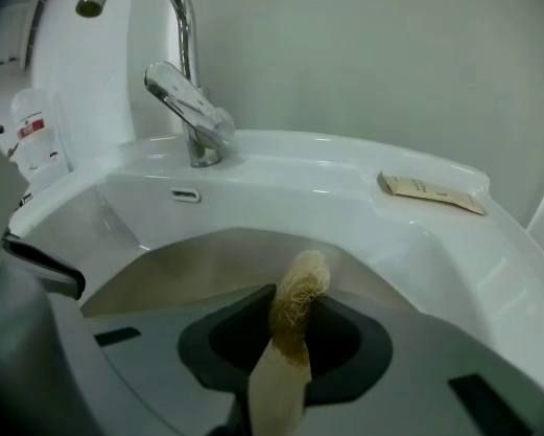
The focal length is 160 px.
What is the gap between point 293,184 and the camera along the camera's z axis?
0.17 m

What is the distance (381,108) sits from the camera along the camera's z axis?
0.834ft

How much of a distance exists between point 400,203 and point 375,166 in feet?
0.24

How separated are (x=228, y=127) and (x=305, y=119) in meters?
0.24

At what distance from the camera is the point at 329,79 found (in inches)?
10.04

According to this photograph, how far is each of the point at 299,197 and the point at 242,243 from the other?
0.09 m

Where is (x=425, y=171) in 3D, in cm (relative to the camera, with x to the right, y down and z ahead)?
(23.7, -6.8, 17.2)

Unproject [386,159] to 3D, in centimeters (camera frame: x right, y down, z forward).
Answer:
(16.9, -8.5, 18.7)

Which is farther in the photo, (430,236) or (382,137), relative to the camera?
(382,137)

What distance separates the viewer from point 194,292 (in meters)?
0.19

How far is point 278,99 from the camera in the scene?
311mm

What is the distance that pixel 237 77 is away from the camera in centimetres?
30.0

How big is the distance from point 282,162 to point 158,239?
261mm

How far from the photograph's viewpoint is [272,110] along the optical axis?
12.91 inches

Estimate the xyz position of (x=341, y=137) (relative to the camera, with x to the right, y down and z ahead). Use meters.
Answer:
(0.103, -0.120, 0.203)

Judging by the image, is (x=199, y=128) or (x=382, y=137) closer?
(x=199, y=128)

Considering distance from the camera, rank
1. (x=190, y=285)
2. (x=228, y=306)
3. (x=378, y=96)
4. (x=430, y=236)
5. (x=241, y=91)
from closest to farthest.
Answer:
(x=228, y=306)
(x=430, y=236)
(x=190, y=285)
(x=378, y=96)
(x=241, y=91)

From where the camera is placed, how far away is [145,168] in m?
0.23

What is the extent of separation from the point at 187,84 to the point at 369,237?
28.0 centimetres

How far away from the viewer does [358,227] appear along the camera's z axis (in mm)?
152

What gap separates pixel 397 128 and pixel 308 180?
31.2 centimetres

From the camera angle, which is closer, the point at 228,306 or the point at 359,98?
the point at 228,306

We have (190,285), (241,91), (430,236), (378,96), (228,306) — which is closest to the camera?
(228,306)
